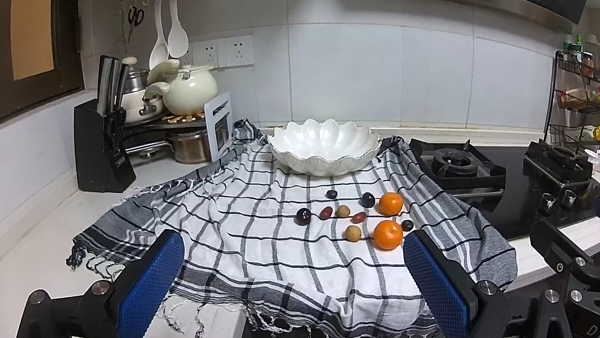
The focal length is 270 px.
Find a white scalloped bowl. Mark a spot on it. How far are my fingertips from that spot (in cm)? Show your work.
Where the fingertips would meet: at (292, 224), depth ≈ 13.1 cm
White scalloped bowl: at (326, 149), depth ≈ 74.2 cm
Ahead = object depth - fingertip depth = 74.2 - 13.1 = 61.1 cm
Right of the fingertips ≈ 9.4 cm
Down from the fingertips ≈ -5.1 cm
Distance = √(ahead² + right² + down²) = √(61.1² + 9.4² + (-5.1)²) = 62.0 cm
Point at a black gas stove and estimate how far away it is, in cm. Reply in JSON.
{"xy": [504, 182], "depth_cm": 46.0}
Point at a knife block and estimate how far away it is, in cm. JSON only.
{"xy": [102, 164], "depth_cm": 52.6}
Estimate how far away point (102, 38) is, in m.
0.62
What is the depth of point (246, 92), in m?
0.80
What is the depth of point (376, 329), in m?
0.31
